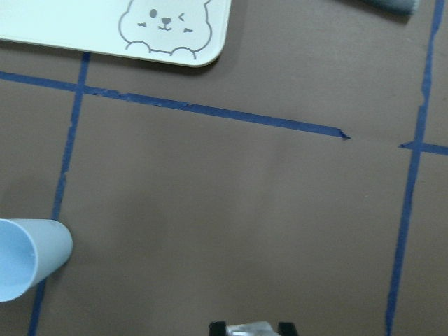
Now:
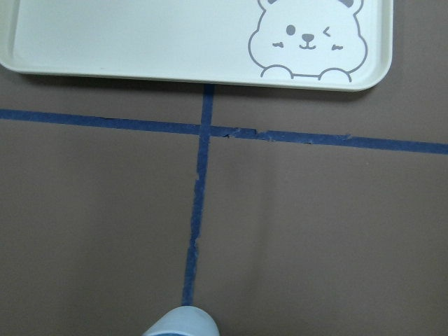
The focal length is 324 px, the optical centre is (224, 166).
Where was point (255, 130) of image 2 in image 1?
[118, 92]
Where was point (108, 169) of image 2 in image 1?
[4, 113]
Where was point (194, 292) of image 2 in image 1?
[60, 211]
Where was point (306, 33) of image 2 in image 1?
[165, 16]
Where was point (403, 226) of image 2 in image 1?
[221, 175]
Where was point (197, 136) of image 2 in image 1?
[73, 93]
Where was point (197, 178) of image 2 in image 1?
[70, 126]
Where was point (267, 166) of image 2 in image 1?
[123, 121]
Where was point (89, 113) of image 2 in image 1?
out of view
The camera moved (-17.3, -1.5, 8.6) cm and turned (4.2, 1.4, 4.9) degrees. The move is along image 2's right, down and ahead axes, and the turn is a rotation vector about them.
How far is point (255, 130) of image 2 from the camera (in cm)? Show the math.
Same point in image 1: (118, 92)
Lens distortion: small
With the camera's turn undone = (118, 92) rotated by (-4.2, -1.4, -4.9) degrees = (106, 126)
Shift in x = 106 - 255 = -149 px
Pixels from centre = 106 - 224 = -118 px
Depth = (focal length * move right - pixels from centre * move ahead) / shift = (324 * (-17.3) - (-118) * 8.6) / (-149) = (-5605.2 - (-1014.8)) / (-149) = -4590.4 / (-149) = 30.8 cm
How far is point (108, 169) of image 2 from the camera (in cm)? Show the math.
Same point in image 1: (4, 113)
Lens distortion: small
With the camera's turn undone = (4, 113) rotated by (-4.2, -1.4, -4.9) degrees = (-9, 156)
Shift in x = -9 - 108 = -117 px
Pixels from centre = -9 - 224 = -233 px
Depth = (focal length * move right - pixels from centre * move ahead) / shift = (324 * (-17.3) - (-233) * 8.6) / (-117) = (-5605.2 - (-2003.8)) / (-117) = -3601.4 / (-117) = 30.8 cm
